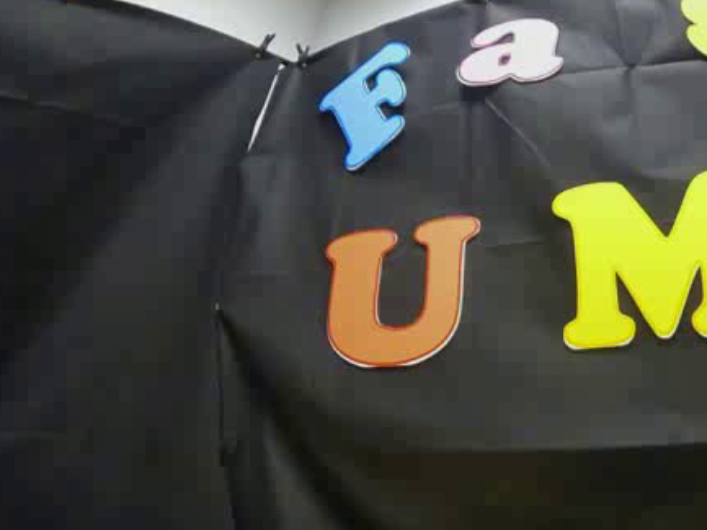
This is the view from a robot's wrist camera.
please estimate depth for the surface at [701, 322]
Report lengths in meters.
0.593
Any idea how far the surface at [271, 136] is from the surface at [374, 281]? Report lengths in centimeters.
57.1
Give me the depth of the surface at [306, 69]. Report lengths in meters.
1.354
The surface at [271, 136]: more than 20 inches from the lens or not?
Yes
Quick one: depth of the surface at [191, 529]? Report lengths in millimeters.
864
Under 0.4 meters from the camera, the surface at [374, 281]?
No
